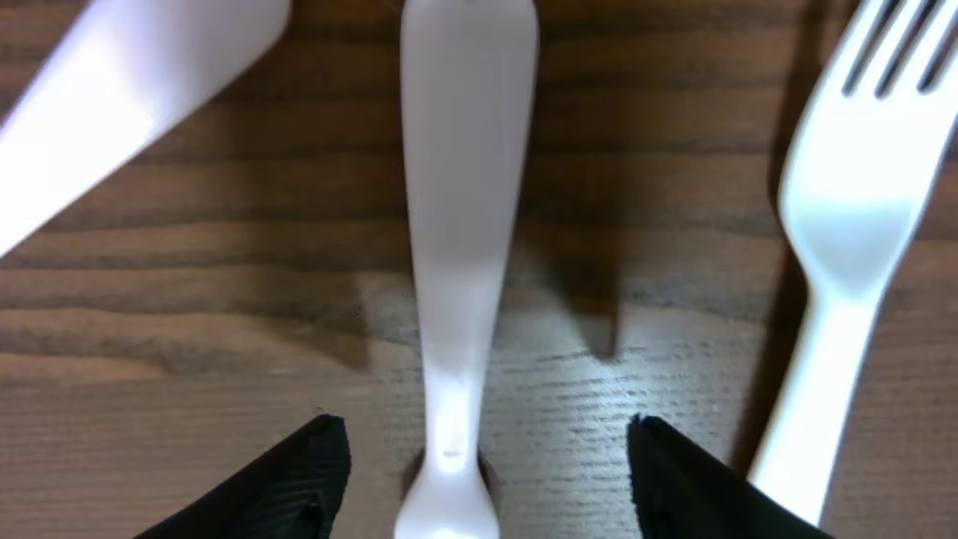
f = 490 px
Input: What's the fingertip-to-target distance if the target is the white plastic fork seen at 873,135 (m)? No need to be exact.
Output: 0.09 metres.
Input: Which way and how far, horizontally and vertically, to line the fingers up with the white spoon seen at 151,53 (m)? No need to be exact.
Output: Left 0.06 metres / up 0.07 metres.
Input: I need the approach-axis distance from the fingertips to the white spoon seen at 151,53. (Unit: m) No need to be exact.
Output: 0.02 metres.
